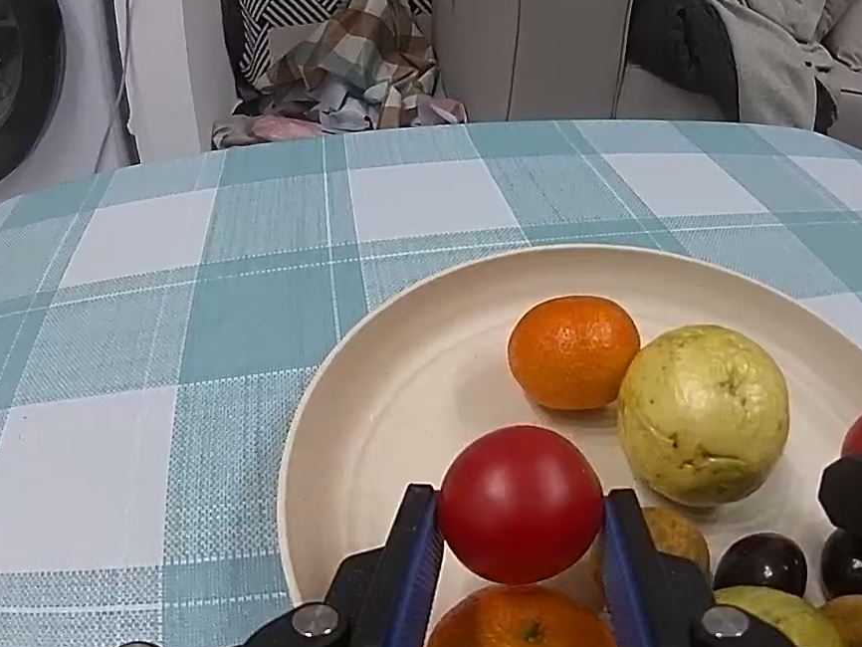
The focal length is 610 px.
**Question:** Distance from camera: which is greater, the red tomato seen at (523,496) or the cream plate seen at (417,379)?
**Answer:** the cream plate

**Question:** Hey, how wide's the red tomato seen at (523,496)?
**Answer:** 1.2 in

